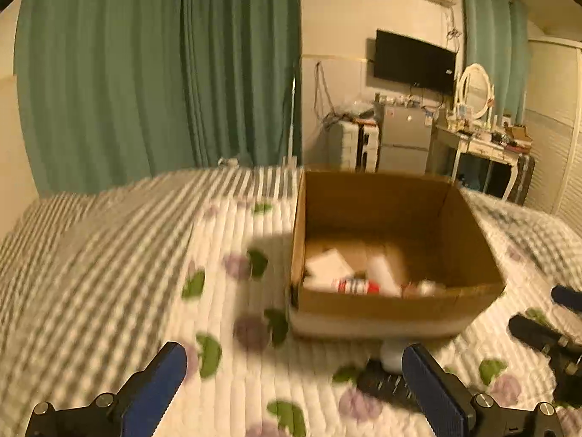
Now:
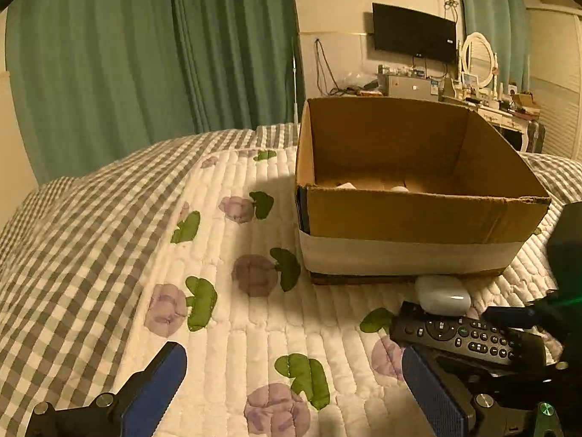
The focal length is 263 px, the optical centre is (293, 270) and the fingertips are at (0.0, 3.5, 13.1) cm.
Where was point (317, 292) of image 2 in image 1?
[300, 349]
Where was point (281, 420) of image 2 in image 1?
out of view
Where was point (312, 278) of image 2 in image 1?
[297, 336]
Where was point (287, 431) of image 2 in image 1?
out of view
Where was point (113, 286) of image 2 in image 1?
[137, 341]
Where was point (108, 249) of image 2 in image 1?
[129, 306]
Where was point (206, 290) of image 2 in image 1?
[212, 344]
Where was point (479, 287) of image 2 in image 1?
[437, 346]
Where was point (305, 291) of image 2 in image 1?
[291, 348]
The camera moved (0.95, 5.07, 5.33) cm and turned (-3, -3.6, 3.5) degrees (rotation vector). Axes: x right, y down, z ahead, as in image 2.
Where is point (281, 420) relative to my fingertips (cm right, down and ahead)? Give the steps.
Match in image 1: out of view, so can't triangulate
Depth by eye ≈ 14.5 cm
Right of the camera ≈ -0.7 cm
Down from the camera ≈ 9.4 cm
Offset = (right, down, depth) − fingertips = (-0.7, 9.4, 14.5) − (0.0, 3.5, 13.1) = (-0.7, 5.9, 1.4) cm
Between the fingers? no
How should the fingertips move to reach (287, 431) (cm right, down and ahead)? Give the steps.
Match in image 1: out of view, so can't triangulate
Depth by eye ≈ 13.9 cm
Right of the camera ≈ -0.4 cm
Down from the camera ≈ 9.8 cm
Offset = (right, down, depth) − fingertips = (-0.4, 9.8, 13.9) − (0.0, 3.5, 13.1) = (-0.4, 6.3, 0.8) cm
Between the fingers? no
